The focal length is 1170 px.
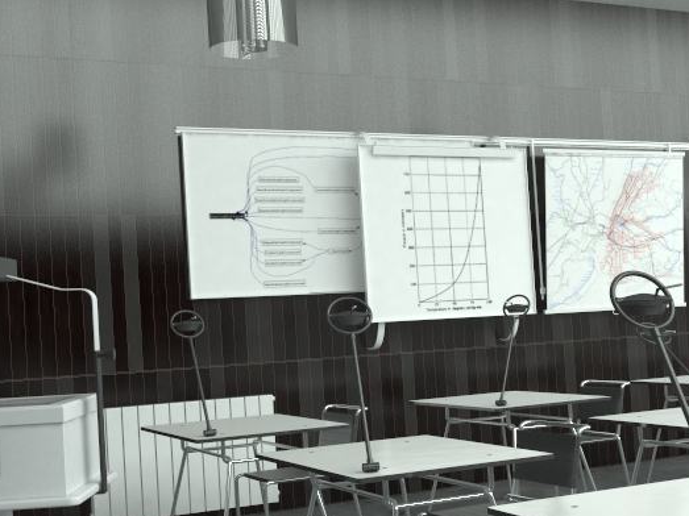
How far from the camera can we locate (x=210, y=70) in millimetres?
6969

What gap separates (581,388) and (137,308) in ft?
8.30

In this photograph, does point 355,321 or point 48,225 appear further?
point 48,225

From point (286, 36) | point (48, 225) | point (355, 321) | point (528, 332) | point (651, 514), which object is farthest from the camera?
point (528, 332)

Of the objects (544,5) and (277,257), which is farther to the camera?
(544,5)

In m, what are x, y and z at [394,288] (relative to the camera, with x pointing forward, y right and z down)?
(7.07, 0.30, 0.19)

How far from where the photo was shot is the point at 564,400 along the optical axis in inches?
226

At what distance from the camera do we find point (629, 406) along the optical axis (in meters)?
7.99

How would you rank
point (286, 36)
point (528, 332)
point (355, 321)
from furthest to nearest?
point (528, 332), point (286, 36), point (355, 321)

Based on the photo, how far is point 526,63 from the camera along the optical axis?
7.88 metres

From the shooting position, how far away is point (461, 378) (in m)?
7.47

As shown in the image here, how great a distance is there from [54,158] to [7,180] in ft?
0.92

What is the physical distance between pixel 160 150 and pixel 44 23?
0.92 m

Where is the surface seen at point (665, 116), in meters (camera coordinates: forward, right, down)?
(8.33, 2.33, -1.03)

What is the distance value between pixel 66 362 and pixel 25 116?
1350 mm

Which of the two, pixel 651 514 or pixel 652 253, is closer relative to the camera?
pixel 651 514

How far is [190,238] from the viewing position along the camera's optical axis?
678 cm

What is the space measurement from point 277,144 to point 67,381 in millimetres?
1823

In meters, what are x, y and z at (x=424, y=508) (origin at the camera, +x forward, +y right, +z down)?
(6.69, 0.46, 1.44)

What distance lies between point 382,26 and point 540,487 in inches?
121

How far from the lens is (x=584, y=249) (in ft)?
25.6

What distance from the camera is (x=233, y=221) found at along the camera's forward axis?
22.6 ft

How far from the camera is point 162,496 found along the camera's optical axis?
21.6 feet
